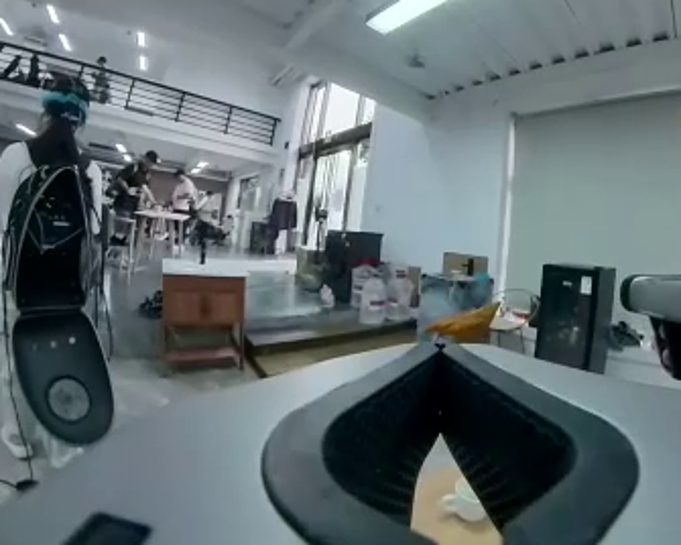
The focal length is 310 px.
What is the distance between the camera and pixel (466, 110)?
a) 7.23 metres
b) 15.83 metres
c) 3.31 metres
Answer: c
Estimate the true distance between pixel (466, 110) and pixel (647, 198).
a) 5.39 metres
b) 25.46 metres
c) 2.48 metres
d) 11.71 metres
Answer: c
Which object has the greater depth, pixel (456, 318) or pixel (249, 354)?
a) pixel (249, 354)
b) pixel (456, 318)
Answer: a
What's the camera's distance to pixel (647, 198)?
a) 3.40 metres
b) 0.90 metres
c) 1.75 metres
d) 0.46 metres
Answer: c
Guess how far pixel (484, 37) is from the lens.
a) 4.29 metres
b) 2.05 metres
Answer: b
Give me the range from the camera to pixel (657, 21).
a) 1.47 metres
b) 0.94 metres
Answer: b
